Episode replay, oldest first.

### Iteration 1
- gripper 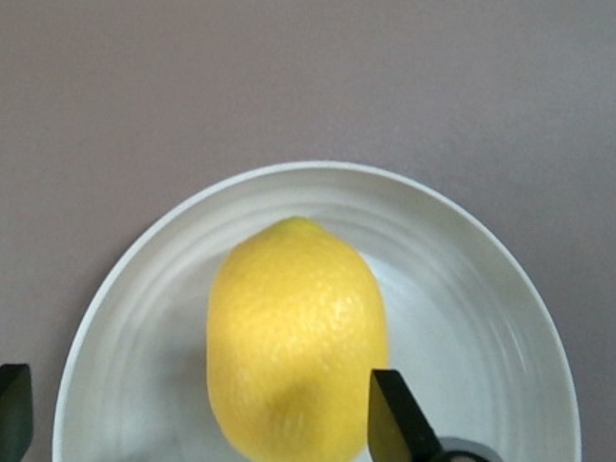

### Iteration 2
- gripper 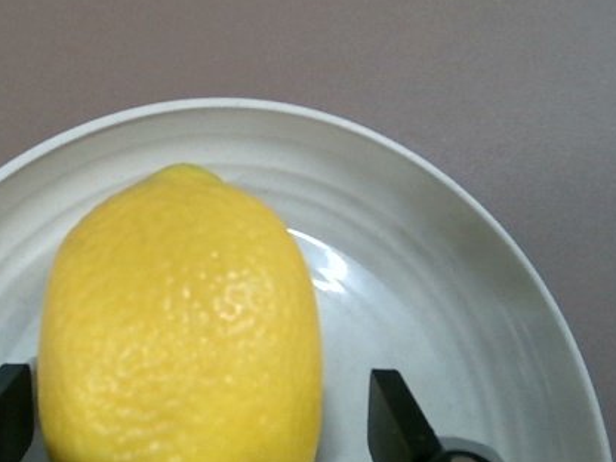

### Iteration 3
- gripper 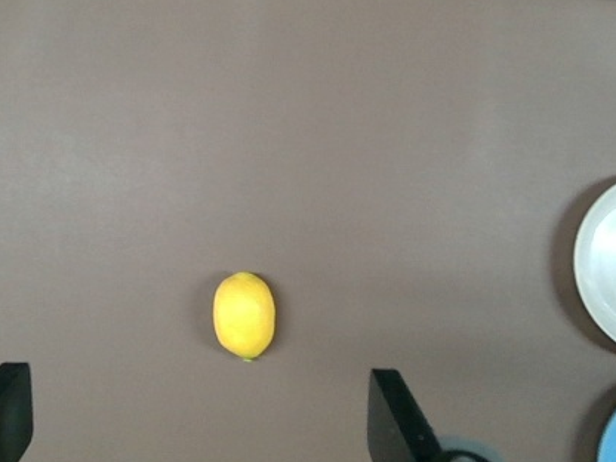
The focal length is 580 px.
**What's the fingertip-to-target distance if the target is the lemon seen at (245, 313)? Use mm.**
403

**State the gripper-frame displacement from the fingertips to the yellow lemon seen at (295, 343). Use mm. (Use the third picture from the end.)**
right 27, up 14 and forward 6

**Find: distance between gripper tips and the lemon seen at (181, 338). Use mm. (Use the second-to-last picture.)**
70

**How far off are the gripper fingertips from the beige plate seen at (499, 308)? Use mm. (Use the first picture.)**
137

